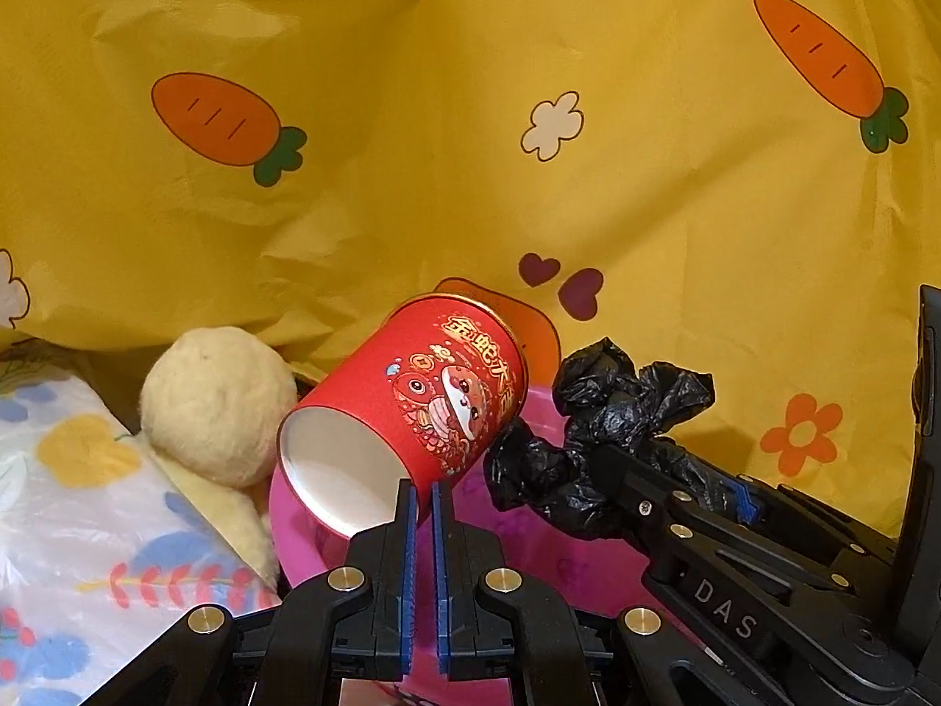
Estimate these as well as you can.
**In a mirror-image copy of this picture, where would the beige plush ball located at <215, 400> be relative to the red paper cup located at <423, 397>: right or left?**
right

**If a depth map placed the beige plush ball located at <215, 400> at the distance where the red paper cup located at <423, 397> really is, would the mapped distance for the beige plush ball located at <215, 400> be too high or too low?**
too low

**Moving at the same steady speed straight from the camera, which could the gripper reach last, the beige plush ball located at <215, 400> or the red paper cup located at <423, 397>?**
the beige plush ball

**If the red paper cup located at <423, 397> drifted to the right in the image, would it gain clearance from the beige plush ball located at <215, 400>?**
yes

